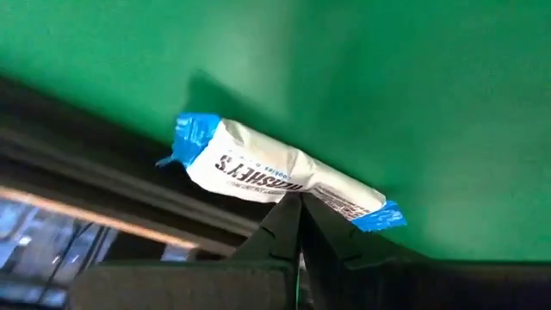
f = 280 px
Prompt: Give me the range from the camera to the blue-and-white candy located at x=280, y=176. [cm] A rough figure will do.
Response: Roughly 10 cm from the viewpoint.

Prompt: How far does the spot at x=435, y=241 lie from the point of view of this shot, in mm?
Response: 157 mm, roughly.

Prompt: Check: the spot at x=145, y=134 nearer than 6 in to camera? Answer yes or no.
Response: Yes

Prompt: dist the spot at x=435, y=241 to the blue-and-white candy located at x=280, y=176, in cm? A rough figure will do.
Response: My estimate is 11 cm.

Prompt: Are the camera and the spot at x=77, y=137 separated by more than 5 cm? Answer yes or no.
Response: Yes

